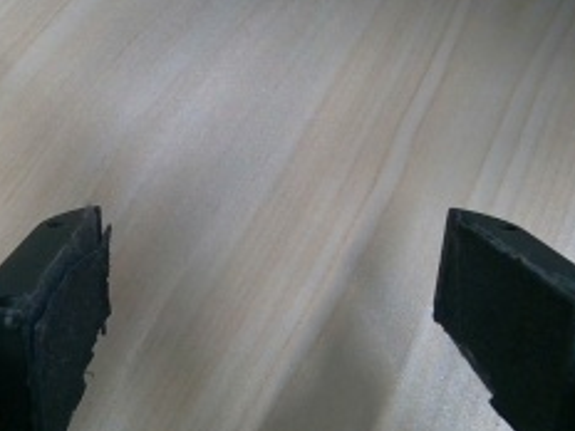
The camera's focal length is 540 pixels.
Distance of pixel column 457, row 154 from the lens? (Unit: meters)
Looking through the camera, pixel column 457, row 154 is about 0.153 meters away.
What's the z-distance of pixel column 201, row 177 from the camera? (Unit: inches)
Pixel column 201, row 177 lies at roughly 5.6 inches from the camera.
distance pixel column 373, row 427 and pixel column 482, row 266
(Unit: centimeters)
The real-world distance between pixel column 373, row 427 and pixel column 482, row 266 is approximately 5.4 centimeters.
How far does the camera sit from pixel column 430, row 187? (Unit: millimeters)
From the viewpoint of this photo, pixel column 430, row 187 is 149 millimeters away.
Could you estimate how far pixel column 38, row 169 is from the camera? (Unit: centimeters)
Measured from the camera, pixel column 38, row 169 is 13.8 centimeters away.
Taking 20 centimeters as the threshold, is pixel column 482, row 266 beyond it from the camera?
No.
